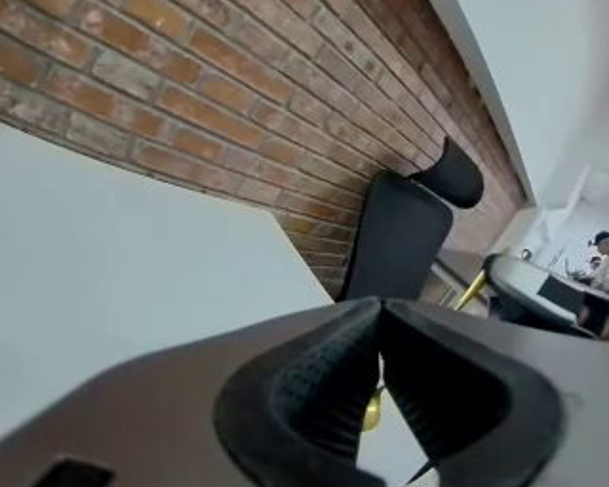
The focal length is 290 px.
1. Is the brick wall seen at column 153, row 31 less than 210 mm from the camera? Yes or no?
no
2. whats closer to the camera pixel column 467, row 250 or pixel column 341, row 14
pixel column 341, row 14
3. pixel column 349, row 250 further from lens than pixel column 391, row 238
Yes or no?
yes
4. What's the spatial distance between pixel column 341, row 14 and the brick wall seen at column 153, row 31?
385 mm
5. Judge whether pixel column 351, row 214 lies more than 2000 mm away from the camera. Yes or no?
no
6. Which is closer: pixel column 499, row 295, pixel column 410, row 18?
pixel column 499, row 295
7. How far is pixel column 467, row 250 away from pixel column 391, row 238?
1490 mm
